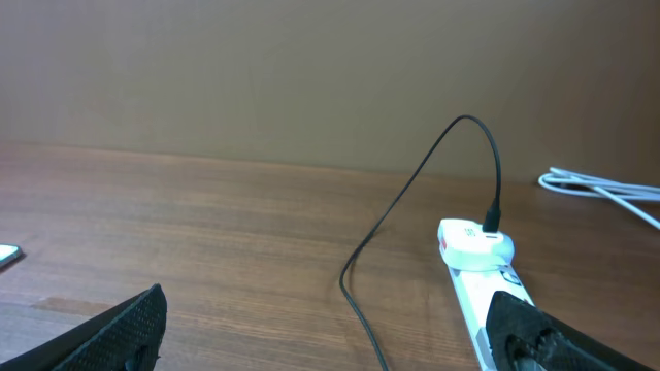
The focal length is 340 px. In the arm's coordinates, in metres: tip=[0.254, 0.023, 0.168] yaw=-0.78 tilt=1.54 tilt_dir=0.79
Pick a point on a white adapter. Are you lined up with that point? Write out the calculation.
White adapter: at (477, 251)
Going straight down, the gripper lands: below the image
Gap right in the image ~ 0.156 m
Gap up in the image ~ 0.199 m
Image right, in the arm's axes = (cos(yaw), sin(yaw)) = (cos(-0.78), sin(-0.78)) = (0.711, -0.703)
Image up, in the arm's axes = (-sin(yaw), cos(yaw)) = (0.703, 0.711)
Move = gap right * image right + gap up * image up = 0.156 * (0.711, -0.703) + 0.199 * (0.703, 0.711) = (0.251, 0.032) m
Target = tip + move = (0.254, 0.023) + (0.251, 0.032) = (0.505, 0.055) m
Distance to move = sqrt(0.251**2 + 0.032**2) = 0.253 m
Lined up (within 0.02 m)? 0.253 >= 0.02, so no
